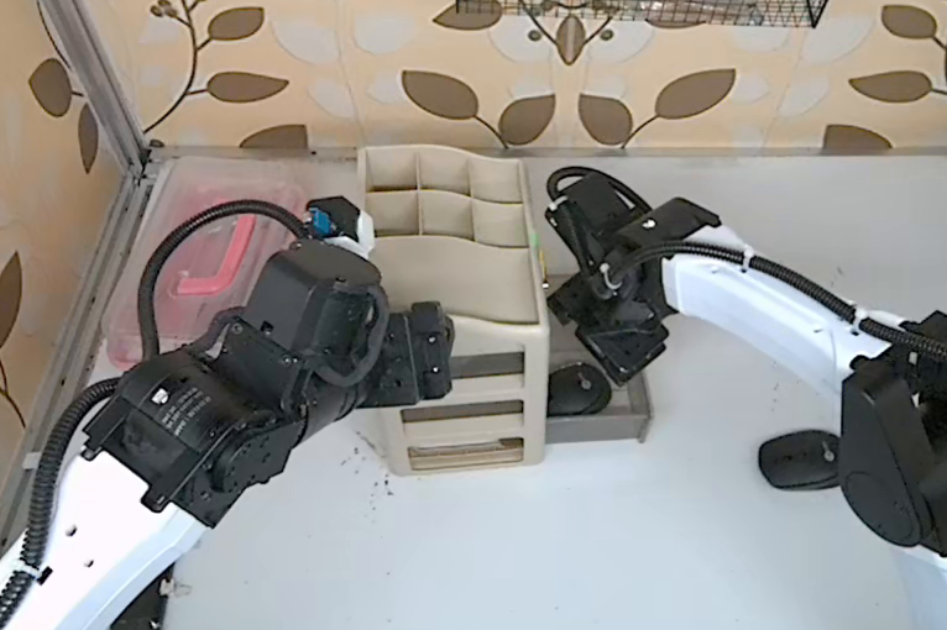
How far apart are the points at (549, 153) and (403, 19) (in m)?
0.288
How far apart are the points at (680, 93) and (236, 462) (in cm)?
87.6
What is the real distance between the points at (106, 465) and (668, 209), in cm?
45.4
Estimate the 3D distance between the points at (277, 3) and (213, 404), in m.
0.736
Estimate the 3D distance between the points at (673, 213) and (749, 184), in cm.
54.0
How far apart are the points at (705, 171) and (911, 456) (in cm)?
71.2
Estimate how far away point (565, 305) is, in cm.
87.3
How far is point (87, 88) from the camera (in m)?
1.157
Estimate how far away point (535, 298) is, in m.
0.770
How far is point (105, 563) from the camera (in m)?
0.426
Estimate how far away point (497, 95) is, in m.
1.202
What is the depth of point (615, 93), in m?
1.209
